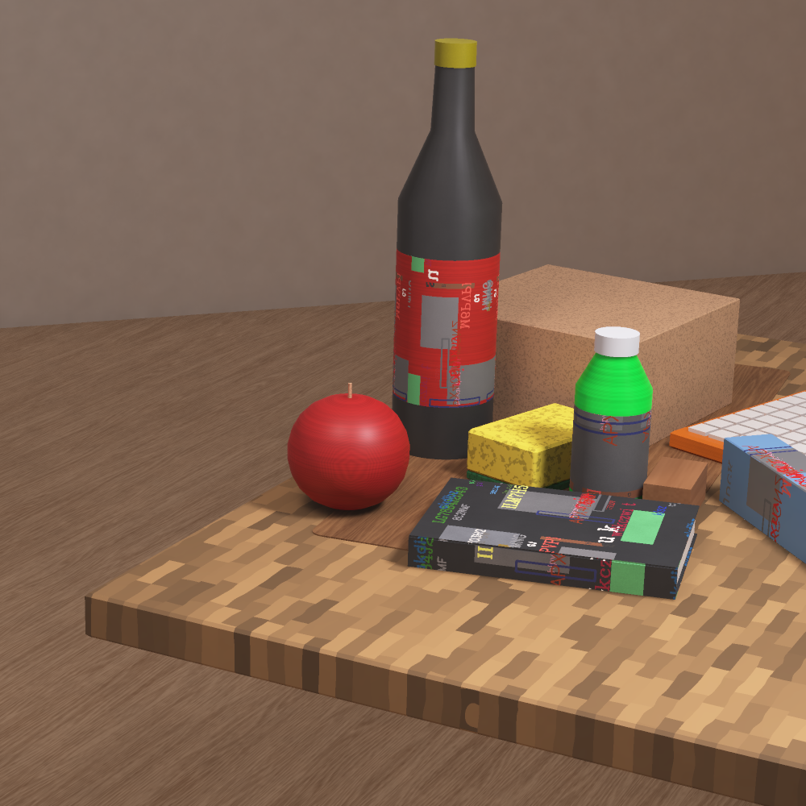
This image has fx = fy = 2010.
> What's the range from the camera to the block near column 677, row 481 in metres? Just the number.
1.36
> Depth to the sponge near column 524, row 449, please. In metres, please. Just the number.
1.39
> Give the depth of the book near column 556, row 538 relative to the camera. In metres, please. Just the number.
1.27
